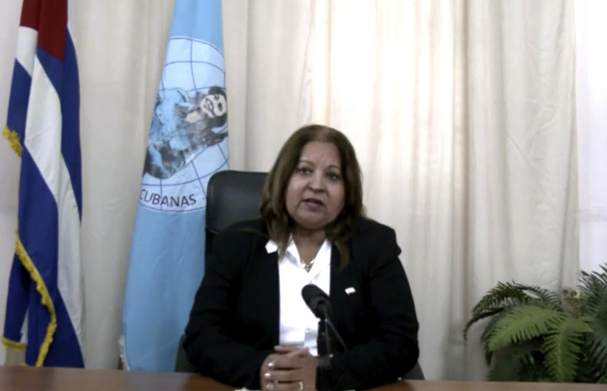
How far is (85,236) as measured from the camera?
10.1 feet

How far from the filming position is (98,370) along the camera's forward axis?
166 cm

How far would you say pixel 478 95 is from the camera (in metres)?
3.04

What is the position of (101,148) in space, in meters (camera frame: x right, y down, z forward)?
(-0.96, -0.22, 3.07)

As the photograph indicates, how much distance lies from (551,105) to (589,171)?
0.43m

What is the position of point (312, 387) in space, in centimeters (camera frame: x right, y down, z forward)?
(2, 47, 159)

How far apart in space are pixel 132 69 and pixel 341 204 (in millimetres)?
1494

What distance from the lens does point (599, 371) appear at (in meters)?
2.53

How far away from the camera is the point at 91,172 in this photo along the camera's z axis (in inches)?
121

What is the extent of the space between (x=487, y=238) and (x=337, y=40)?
46.7 inches

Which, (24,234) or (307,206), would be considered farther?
(24,234)

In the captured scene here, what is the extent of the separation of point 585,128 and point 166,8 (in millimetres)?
2133

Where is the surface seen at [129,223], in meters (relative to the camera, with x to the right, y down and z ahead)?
(-0.83, 0.13, 3.09)

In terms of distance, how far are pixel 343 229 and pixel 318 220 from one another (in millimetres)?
112

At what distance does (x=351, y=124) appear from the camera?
10.2ft

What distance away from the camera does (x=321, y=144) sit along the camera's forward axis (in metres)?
2.09

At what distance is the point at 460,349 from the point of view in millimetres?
3096

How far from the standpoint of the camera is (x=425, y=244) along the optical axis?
3092 millimetres

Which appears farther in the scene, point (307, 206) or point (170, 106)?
point (170, 106)

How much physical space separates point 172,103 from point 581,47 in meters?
2.01

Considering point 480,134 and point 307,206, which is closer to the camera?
point 307,206
